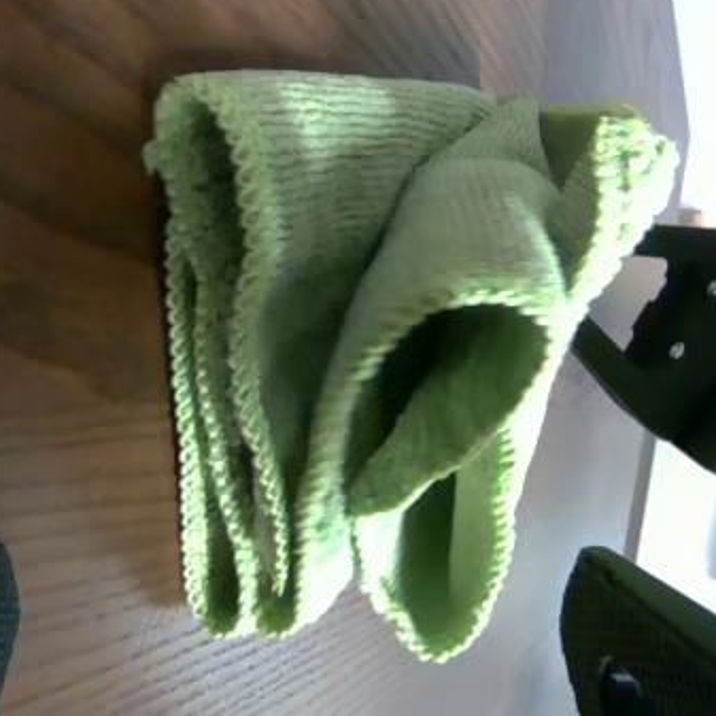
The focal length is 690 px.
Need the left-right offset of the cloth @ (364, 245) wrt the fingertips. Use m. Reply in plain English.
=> Around 0.016 m right.
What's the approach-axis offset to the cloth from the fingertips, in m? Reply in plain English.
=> About 0.053 m, forward only.
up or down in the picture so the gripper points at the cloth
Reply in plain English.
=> Go up to aim at the cloth.
